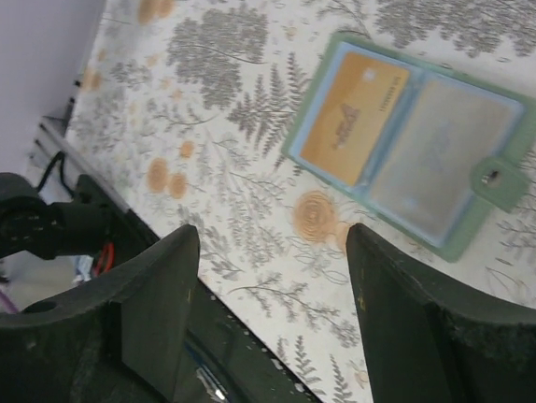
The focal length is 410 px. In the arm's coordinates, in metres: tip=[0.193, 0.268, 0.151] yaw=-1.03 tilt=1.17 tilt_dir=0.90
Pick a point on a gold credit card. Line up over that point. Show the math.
Gold credit card: at (368, 84)
Where the gripper would land: (415, 238)
Gap right in the picture ~ -0.024 m
Gap up in the picture ~ 0.107 m
Picture right, in the arm's axes = (cos(yaw), sin(yaw)) = (cos(-1.03), sin(-1.03)) = (0.515, -0.857)
Picture up, in the arm's axes = (-sin(yaw), cos(yaw)) = (0.857, 0.515)
Move = gap right * picture right + gap up * picture up = -0.024 * (0.515, -0.857) + 0.107 * (0.857, 0.515) = (0.079, 0.076) m
Target = tip + move = (0.193, 0.268) + (0.079, 0.076) = (0.272, 0.344) m
Length of the move = sqrt(0.079**2 + 0.076**2) = 0.110 m
Lined up to begin with (within 0.02 m)? 0.110 >= 0.02, so no
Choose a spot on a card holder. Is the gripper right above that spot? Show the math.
Card holder: at (412, 134)
Where the gripper would land: (415, 238)
Gap right in the picture ~ 0.002 m
Gap up in the picture ~ 0.066 m
Picture right, in the arm's axes = (cos(yaw), sin(yaw)) = (cos(-1.03), sin(-1.03)) = (0.515, -0.857)
Picture up, in the arm's axes = (-sin(yaw), cos(yaw)) = (0.857, 0.515)
Move = gap right * picture right + gap up * picture up = 0.002 * (0.515, -0.857) + 0.066 * (0.857, 0.515) = (0.058, 0.032) m
Target = tip + move = (0.193, 0.268) + (0.058, 0.032) = (0.251, 0.300) m
Length of the move = sqrt(0.058**2 + 0.032**2) = 0.066 m
Lined up (within 0.02 m)? 0.066 >= 0.02, so no
